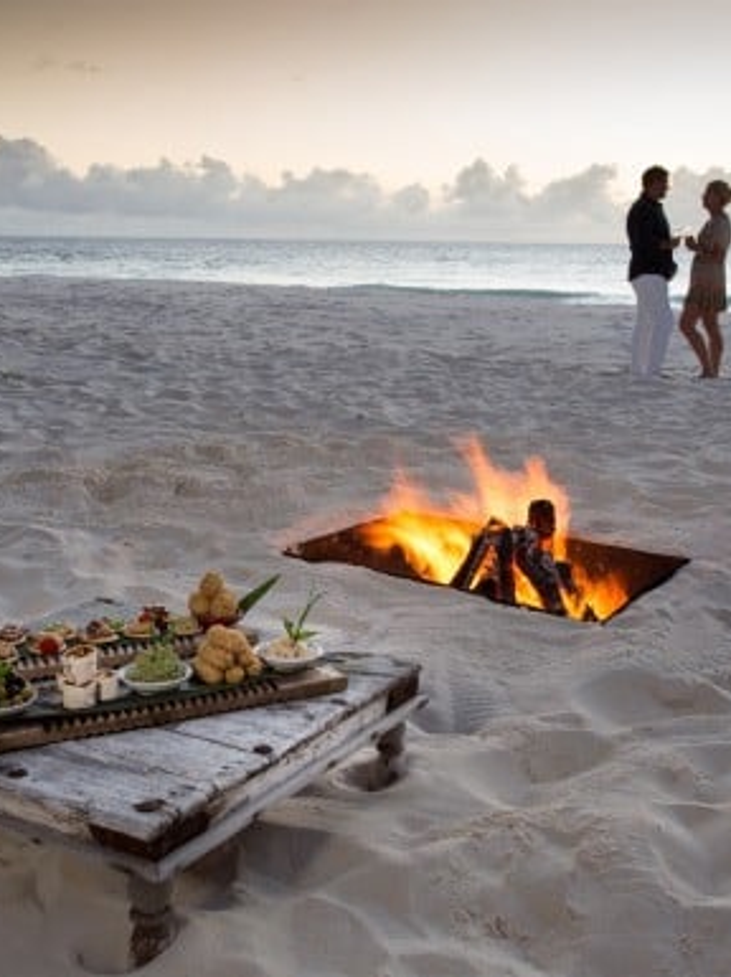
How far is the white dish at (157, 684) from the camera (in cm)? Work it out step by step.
Endpoints: (121, 681), (192, 676)
Actual size ≈ 18.1 cm
Apparent size = sqrt((192 - 121)^2 + (681 - 676)^2) = 71 px
Focal length ≈ 1110 px
Depth = focal length * actual size / apparent size = 1110 * 18.1 / 71 = 283.0 cm
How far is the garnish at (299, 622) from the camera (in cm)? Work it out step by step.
Endpoints: (283, 630), (320, 597)
Actual size ≈ 14.0 cm
Apparent size = sqrt((320 - 283)^2 + (630 - 597)^2) = 50 px
Depth = focal length * actual size / apparent size = 1110 * 14.0 / 50 = 310.8 cm
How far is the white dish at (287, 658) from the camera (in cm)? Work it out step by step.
Endpoints: (258, 654), (324, 652)
Actual size ≈ 17.8 cm
Apparent size = sqrt((324 - 258)^2 + (654 - 652)^2) = 66 px
Depth = focal length * actual size / apparent size = 1110 * 17.8 / 66 = 299.4 cm
